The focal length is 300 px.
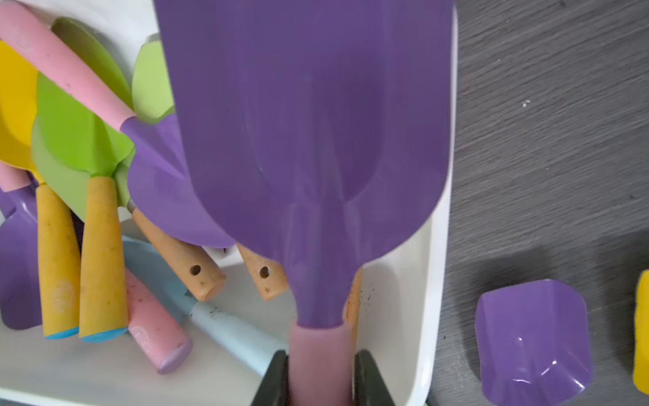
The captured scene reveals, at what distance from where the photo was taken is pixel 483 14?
0.627 ft

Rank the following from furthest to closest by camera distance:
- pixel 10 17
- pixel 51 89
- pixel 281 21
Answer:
pixel 51 89 → pixel 10 17 → pixel 281 21

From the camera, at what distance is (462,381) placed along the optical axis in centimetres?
21.8

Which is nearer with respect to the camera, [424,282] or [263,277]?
[424,282]

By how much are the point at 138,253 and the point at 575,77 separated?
32.7 centimetres

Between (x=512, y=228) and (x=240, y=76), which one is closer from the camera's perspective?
(x=240, y=76)

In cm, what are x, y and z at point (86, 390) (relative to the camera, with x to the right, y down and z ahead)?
(-14.9, 10.9, 19.0)

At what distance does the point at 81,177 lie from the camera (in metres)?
0.220

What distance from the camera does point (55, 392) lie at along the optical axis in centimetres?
18.9

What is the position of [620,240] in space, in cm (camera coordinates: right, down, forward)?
(19.2, 2.3, 19.4)

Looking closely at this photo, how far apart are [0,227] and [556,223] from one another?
0.412m

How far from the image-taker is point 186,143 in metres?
0.081

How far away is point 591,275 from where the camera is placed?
0.652 feet

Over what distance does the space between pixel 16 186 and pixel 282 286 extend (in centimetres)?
21.3

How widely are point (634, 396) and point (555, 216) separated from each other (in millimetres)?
123

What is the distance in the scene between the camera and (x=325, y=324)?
80mm

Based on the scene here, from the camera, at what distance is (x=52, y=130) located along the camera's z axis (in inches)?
8.47

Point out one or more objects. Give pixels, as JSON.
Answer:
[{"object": "shovel", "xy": [307, 110]}]
